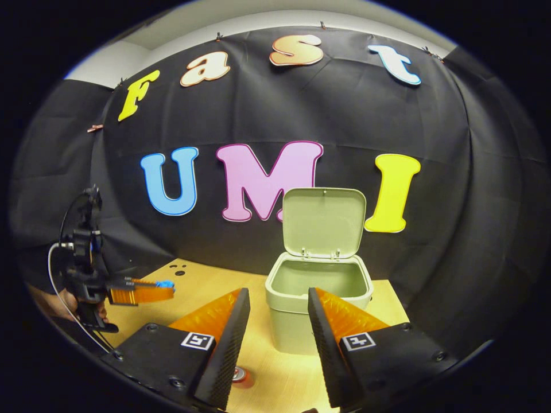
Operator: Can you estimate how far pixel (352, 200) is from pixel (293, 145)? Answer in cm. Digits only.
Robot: 27.6
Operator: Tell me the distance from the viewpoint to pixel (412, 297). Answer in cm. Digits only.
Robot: 57.4
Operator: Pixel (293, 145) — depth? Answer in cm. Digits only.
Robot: 54.1
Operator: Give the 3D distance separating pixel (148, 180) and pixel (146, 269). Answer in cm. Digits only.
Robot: 60.0
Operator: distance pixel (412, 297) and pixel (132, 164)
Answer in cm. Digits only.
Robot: 154.6
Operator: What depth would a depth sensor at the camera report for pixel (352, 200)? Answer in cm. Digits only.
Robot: 38.4
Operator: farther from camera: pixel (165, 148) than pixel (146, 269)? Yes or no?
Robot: No
